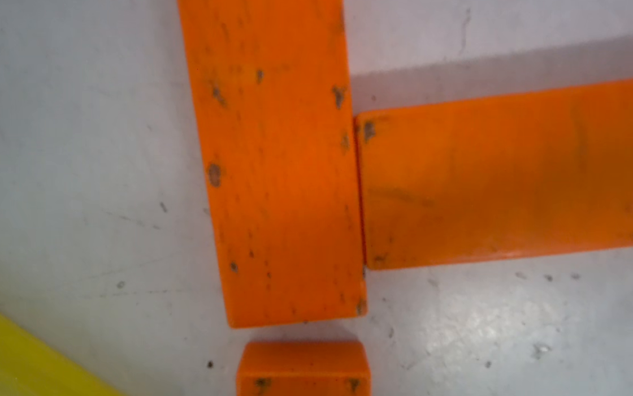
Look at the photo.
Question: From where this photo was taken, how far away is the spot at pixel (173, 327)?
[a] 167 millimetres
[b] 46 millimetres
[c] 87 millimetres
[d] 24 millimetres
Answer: [c] 87 millimetres

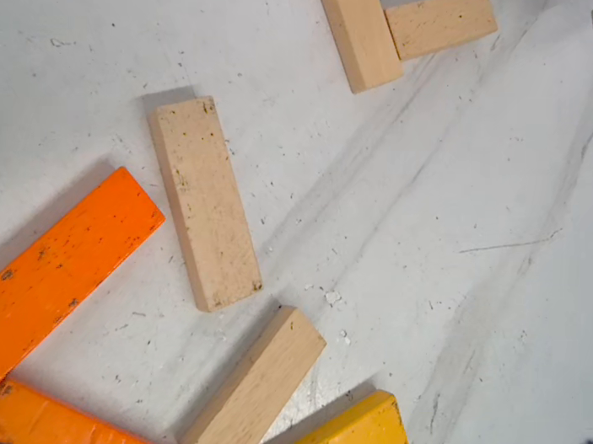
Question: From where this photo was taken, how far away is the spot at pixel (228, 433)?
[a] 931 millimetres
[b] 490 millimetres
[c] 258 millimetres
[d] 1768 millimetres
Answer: [c] 258 millimetres

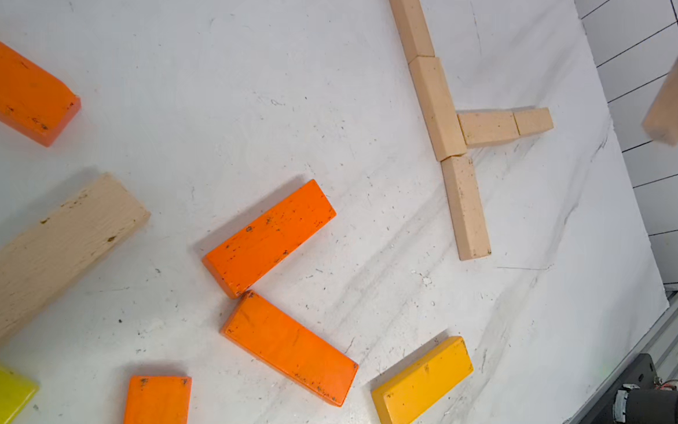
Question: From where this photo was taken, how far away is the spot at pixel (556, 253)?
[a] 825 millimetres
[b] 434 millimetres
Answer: [b] 434 millimetres

